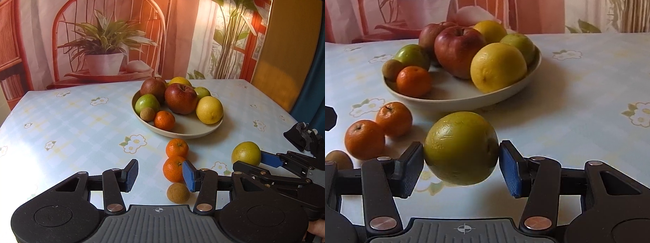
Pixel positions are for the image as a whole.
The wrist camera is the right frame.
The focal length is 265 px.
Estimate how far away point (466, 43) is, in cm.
28.9
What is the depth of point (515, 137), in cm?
22.4
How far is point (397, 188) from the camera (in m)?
0.10
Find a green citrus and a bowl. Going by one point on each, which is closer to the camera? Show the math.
Green citrus: at (461, 148), depth ≈ 13.0 cm
Bowl: at (459, 101), depth ≈ 24.1 cm
Compare the depths: 13.0 < 24.1
Answer: green citrus
